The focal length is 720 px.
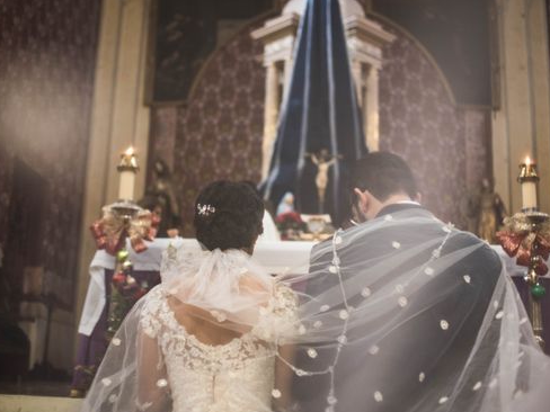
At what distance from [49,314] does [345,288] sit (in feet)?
16.7

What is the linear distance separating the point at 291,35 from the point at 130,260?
13.5 ft

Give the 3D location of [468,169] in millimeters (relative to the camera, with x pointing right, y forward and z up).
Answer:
(2188, 8138, 414)

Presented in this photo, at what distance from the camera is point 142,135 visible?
8357 mm

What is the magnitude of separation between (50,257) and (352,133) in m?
3.25

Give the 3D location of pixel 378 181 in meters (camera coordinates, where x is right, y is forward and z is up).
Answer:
(0.34, 2.36, 0.08)

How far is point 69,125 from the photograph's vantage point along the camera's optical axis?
24.7 ft

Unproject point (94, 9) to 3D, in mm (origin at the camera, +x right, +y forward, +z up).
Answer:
(-2064, 8286, 2246)

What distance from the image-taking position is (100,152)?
8160mm

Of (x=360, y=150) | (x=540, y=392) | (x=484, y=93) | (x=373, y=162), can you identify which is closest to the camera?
(x=540, y=392)

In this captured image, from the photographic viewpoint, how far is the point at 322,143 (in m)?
5.95

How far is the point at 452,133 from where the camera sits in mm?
8252

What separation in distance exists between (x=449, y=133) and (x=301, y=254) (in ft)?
16.3

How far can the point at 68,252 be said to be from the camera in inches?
299

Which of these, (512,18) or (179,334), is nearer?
(179,334)

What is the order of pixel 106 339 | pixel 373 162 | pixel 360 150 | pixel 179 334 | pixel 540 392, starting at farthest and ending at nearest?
pixel 360 150 → pixel 106 339 → pixel 373 162 → pixel 179 334 → pixel 540 392

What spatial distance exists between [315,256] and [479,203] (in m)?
5.21

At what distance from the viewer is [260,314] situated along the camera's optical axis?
203cm

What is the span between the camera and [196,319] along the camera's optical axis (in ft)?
6.70

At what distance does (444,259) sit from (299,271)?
458 mm

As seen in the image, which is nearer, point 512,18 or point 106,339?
point 106,339

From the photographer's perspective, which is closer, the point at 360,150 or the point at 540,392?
the point at 540,392

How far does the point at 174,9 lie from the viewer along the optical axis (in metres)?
8.65
